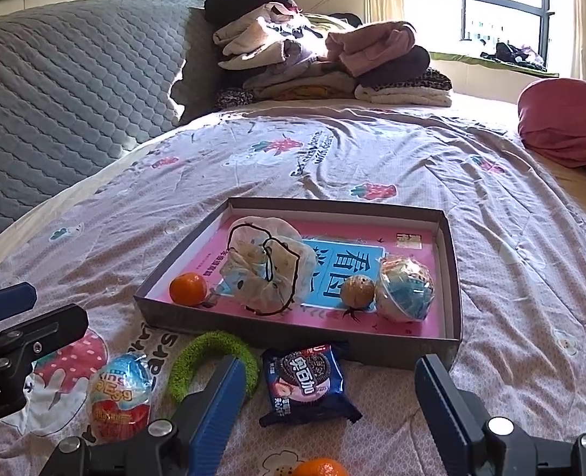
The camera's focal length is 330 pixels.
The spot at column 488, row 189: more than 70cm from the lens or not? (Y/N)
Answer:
N
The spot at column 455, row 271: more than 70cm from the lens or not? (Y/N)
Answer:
N
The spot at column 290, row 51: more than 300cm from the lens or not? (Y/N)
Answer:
N
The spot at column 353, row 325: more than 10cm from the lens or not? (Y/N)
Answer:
Y
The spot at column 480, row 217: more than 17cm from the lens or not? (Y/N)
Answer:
Y
